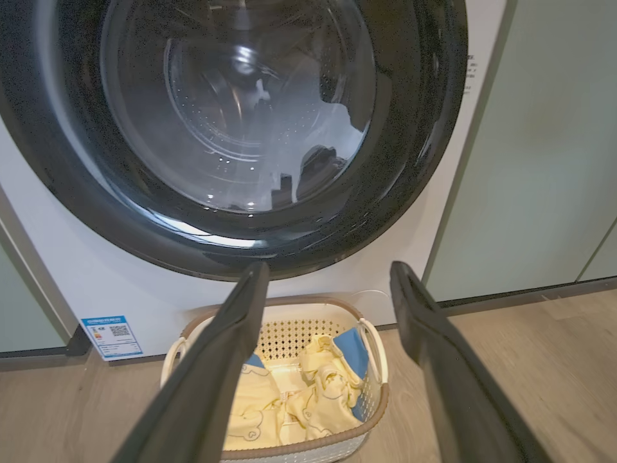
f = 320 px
| sensor-to-spot at pixel x=361, y=316 distance | 0.52 meters |
| nearer of the spot at pixel x=301, y=247 and the spot at pixel x=44, y=365 | the spot at pixel x=301, y=247 |
| depth at the spot at pixel x=122, y=331 | 0.56 meters |
| the spot at pixel x=386, y=39 depth from viewpoint | 0.32 meters |
